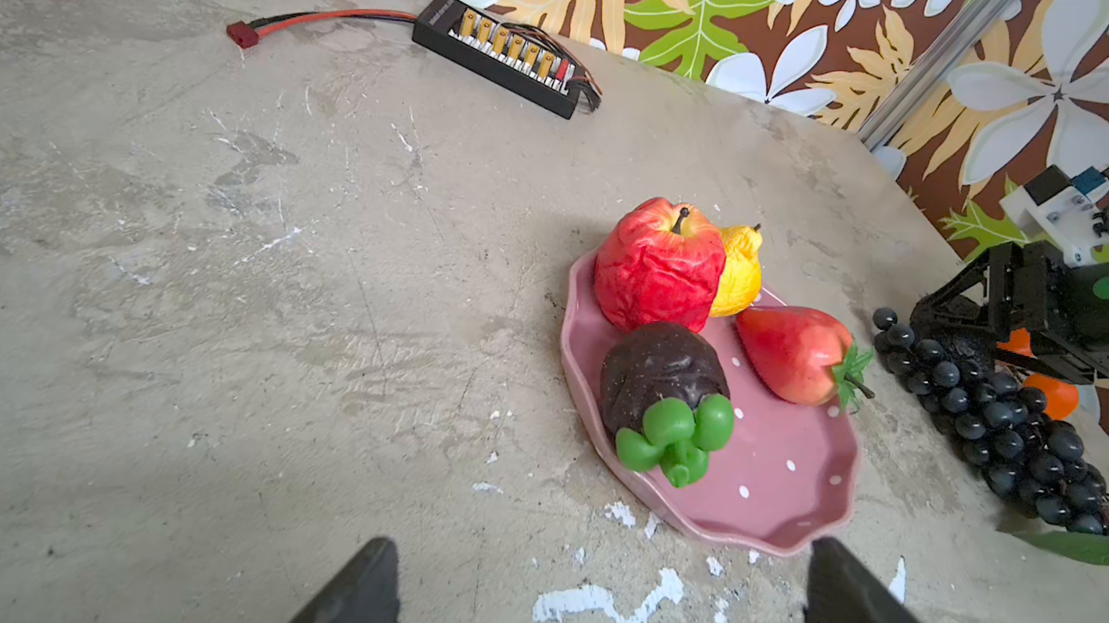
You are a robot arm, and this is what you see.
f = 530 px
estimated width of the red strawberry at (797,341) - 72 mm
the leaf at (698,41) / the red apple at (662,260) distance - 481 mm
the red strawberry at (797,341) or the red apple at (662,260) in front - the red apple
